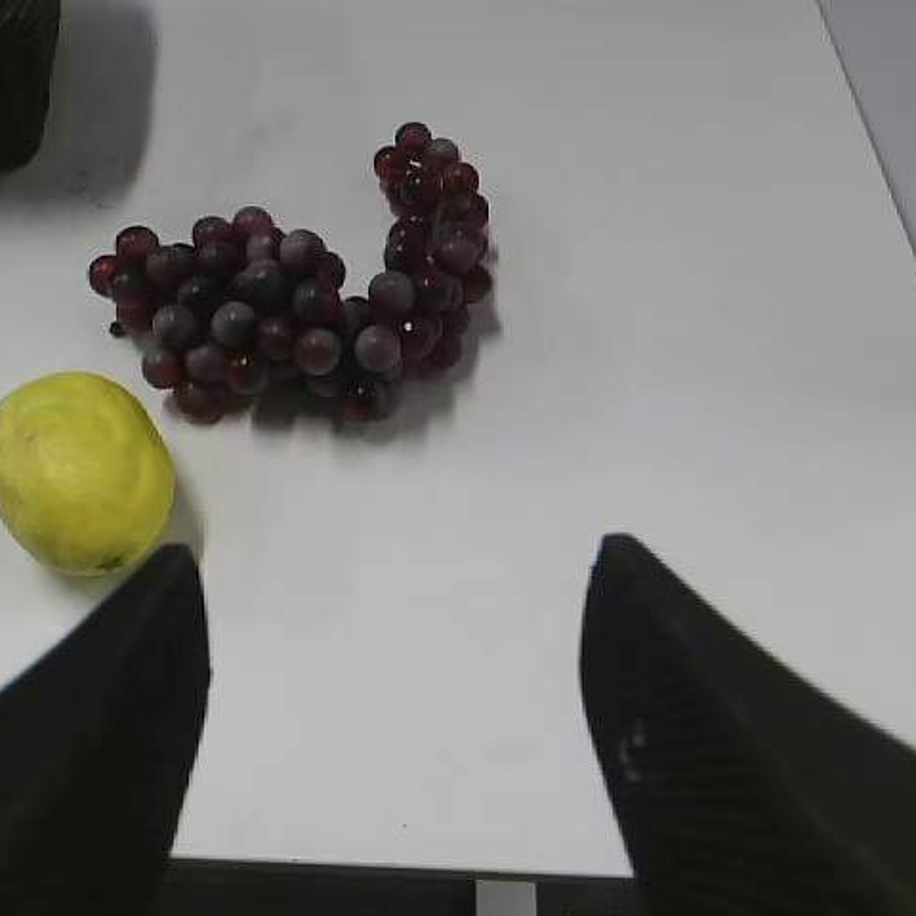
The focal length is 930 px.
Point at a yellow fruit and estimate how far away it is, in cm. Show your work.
Pixel: (79, 472)
Endpoints: (4, 525), (157, 432)
Span in the image = sqrt((157 - 4)^2 + (525 - 432)^2) = 179 px
Physical span: about 6.0 cm
Depth = focal length * physical span / span in the image = 930 * 6.0 / 179 = 31.2 cm
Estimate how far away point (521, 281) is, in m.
0.445
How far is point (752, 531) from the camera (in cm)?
36.9
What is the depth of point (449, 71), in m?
0.540
